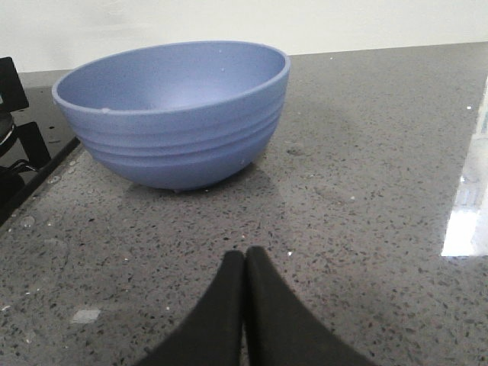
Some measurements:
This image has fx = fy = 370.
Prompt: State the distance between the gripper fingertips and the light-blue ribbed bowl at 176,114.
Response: 92 millimeters

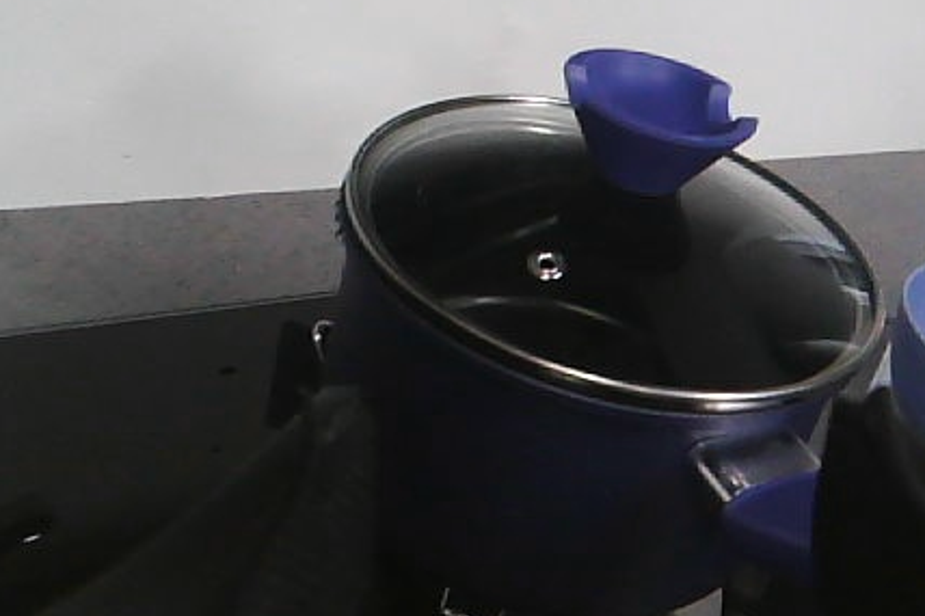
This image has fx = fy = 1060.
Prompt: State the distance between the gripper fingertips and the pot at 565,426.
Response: 150 millimeters

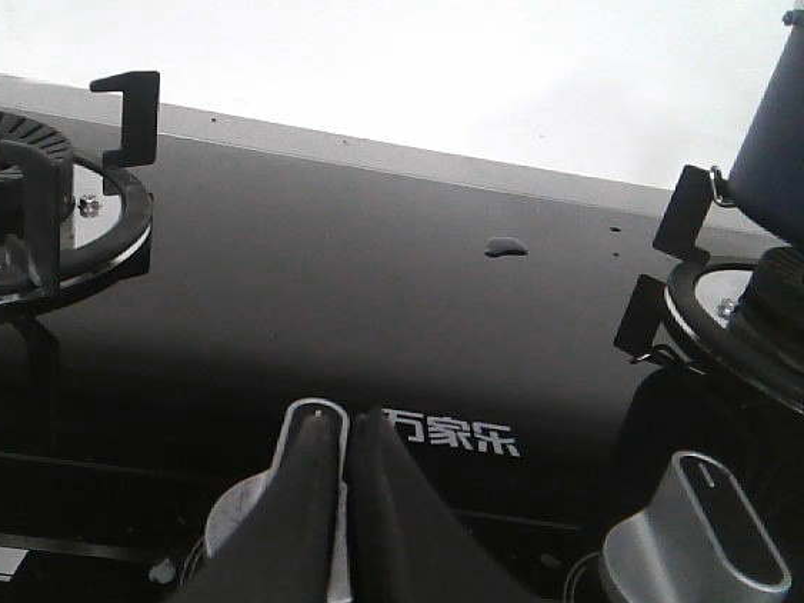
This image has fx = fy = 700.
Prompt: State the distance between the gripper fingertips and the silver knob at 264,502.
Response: 33 millimeters

